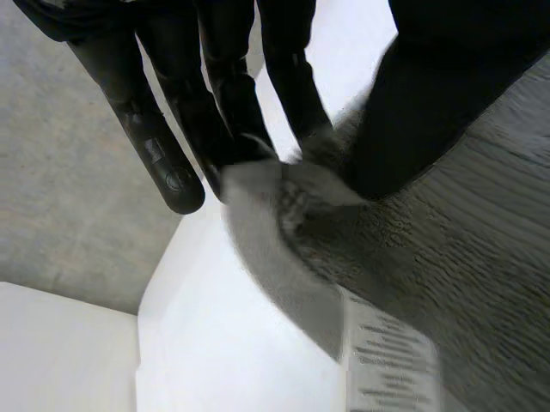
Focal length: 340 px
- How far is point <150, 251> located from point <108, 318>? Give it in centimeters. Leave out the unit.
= 12.5
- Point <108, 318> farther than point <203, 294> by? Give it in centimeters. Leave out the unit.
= 16.4
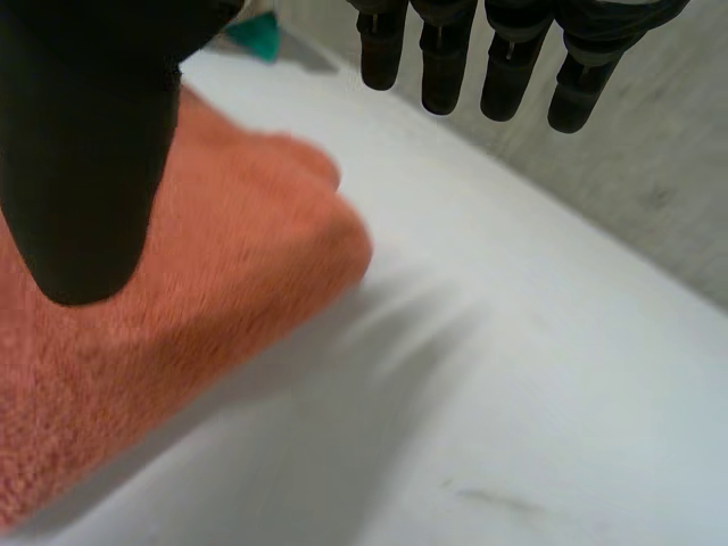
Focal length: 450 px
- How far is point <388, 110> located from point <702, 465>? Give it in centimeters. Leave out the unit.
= 52.3
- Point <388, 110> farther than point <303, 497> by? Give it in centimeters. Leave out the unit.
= 46.6
